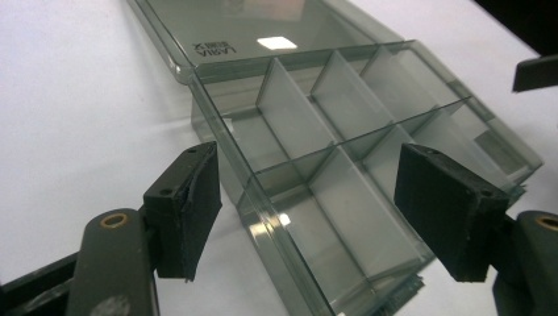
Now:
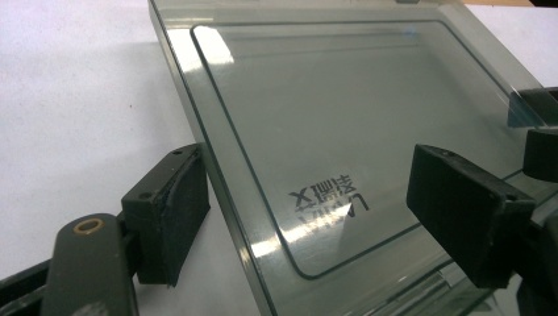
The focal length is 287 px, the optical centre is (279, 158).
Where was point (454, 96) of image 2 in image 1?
[329, 26]
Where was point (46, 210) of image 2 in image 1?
[64, 55]
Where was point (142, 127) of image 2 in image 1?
[113, 26]
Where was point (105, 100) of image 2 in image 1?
[91, 14]
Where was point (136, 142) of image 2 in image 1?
[110, 33]
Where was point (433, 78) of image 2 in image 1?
[314, 16]
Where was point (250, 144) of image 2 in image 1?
[178, 37]
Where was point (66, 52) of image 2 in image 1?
out of view
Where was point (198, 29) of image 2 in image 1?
out of view
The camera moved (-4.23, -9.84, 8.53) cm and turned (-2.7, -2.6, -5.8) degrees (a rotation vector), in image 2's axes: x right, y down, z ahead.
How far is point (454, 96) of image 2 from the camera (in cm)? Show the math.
In image 1: (329, 26)
Lens distortion: small
With the camera's turn undone = (329, 26) rotated by (2.7, 2.6, 5.8) degrees = (358, 14)
Disparity in x = 358 - 454 = -96 px
Pixels from centre = 358 - 279 = 79 px
Depth = (focal length · move right - pixels from centre · move ahead) / disparity = (287 · (-4.23) - 79 · 8.53) / (-96) = (-1214.01 - 673.87) / (-96) = -1887.88 / (-96) = 19.7 cm
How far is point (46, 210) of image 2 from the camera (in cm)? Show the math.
In image 1: (64, 55)
Lens distortion: small
With the camera's turn undone = (64, 55) rotated by (2.7, 2.6, 5.8) degrees = (92, 23)
Disparity in y = 23 - 210 = -187 px
Pixels from centre = 23 - 158 = -135 px
Depth = (focal length · move down - pixels from centre · move ahead) / disparity = (287 · (-9.84) - (-135) · 8.53) / (-187) = (-2824.08 - (-1151.55)) / (-187) = -1672.53 / (-187) = 8.9 cm
